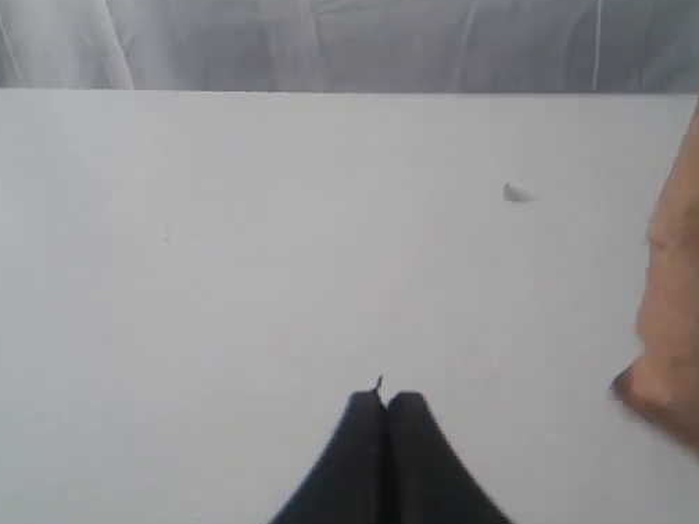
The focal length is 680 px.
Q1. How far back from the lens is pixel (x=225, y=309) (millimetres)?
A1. 419 millimetres, roughly.

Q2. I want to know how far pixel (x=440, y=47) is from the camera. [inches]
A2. I'd estimate 30.1 inches.

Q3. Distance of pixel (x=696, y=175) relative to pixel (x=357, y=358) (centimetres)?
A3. Close to 19.3 centimetres.

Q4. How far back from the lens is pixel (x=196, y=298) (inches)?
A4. 17.0 inches from the camera.

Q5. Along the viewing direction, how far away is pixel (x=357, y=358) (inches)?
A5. Estimated at 14.8 inches.

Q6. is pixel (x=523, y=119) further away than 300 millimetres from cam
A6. Yes

